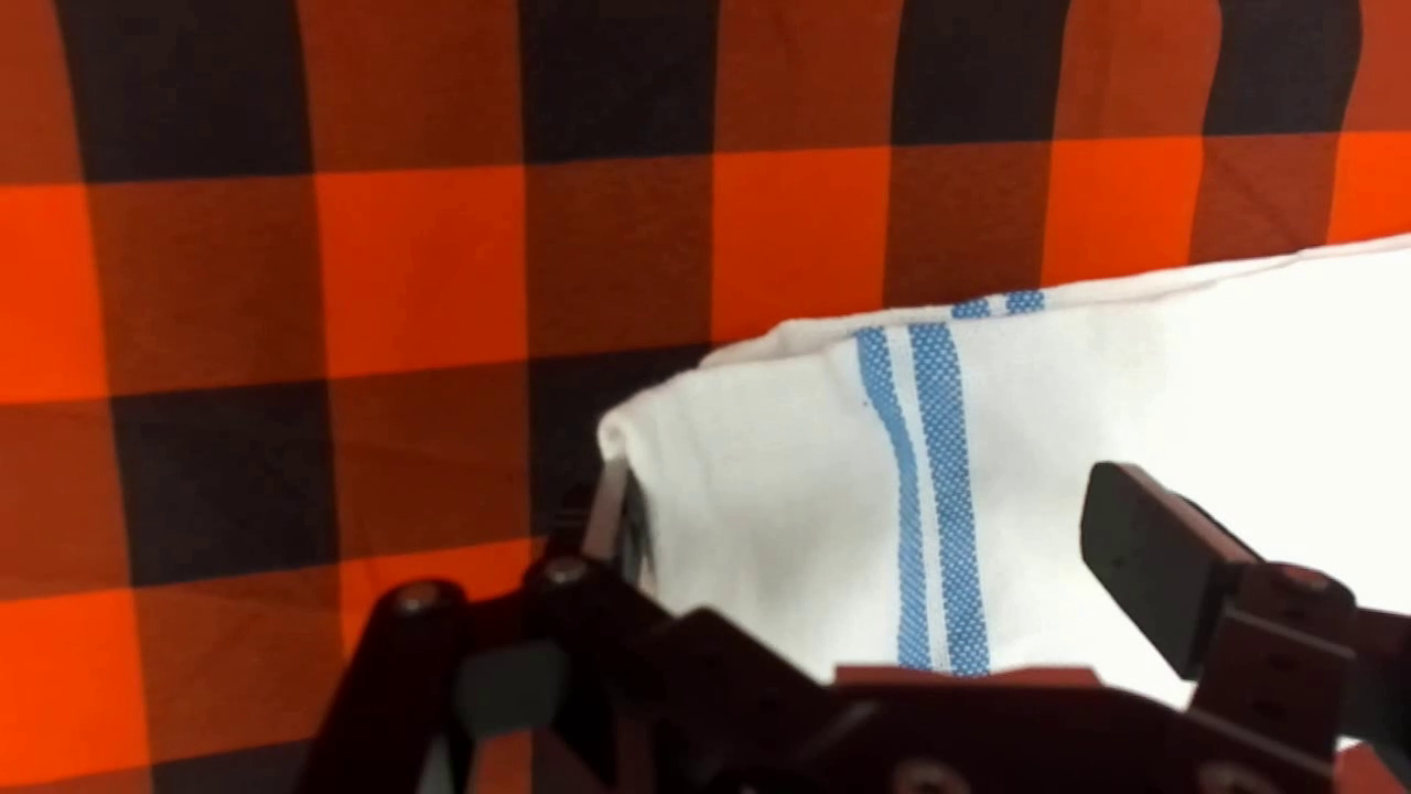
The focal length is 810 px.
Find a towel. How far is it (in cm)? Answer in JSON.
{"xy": [869, 450], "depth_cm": 18.1}
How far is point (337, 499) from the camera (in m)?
0.17
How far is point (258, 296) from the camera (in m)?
0.16
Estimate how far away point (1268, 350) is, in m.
0.20
